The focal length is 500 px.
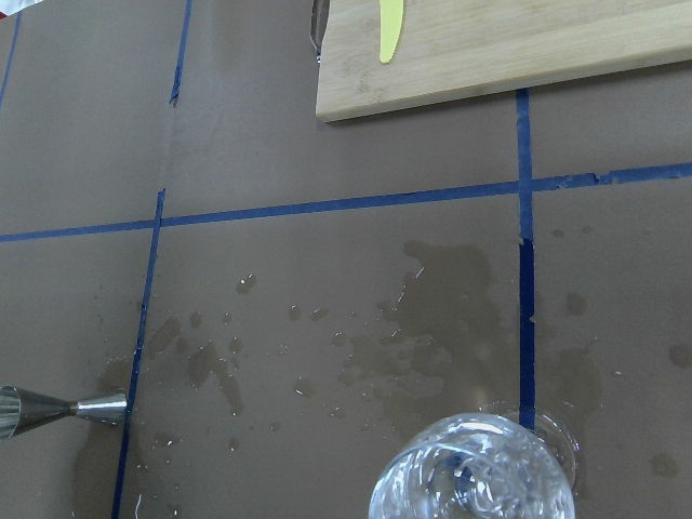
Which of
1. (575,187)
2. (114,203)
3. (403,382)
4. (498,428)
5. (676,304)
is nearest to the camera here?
(498,428)

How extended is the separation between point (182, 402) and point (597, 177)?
1.392 feet

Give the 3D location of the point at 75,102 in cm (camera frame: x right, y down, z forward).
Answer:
(-38.3, -21.9, 70.2)

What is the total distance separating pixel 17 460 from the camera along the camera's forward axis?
1.956ft

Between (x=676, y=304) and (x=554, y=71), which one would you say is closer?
(x=676, y=304)

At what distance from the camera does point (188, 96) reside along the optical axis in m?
0.593

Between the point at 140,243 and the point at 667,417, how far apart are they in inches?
20.76

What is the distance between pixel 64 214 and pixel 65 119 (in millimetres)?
149

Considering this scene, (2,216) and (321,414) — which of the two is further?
(2,216)

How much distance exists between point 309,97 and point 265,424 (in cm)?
32.0

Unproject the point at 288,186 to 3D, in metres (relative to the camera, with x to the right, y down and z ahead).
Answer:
(-0.059, -0.071, 0.496)

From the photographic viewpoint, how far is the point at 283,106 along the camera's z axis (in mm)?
521

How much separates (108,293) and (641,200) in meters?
0.545

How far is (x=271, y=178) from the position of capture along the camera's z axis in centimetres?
50.8

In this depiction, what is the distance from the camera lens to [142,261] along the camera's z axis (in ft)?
1.868

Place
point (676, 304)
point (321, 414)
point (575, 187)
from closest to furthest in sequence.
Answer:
point (676, 304) < point (575, 187) < point (321, 414)

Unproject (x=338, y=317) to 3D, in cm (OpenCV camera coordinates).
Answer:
(-0.7, 5.2, 43.9)

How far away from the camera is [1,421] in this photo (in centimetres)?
43.2

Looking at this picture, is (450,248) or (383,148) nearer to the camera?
(450,248)

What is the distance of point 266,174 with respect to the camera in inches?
20.16

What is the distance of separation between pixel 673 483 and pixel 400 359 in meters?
0.195

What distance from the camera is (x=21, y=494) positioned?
581mm

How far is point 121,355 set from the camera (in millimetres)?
553
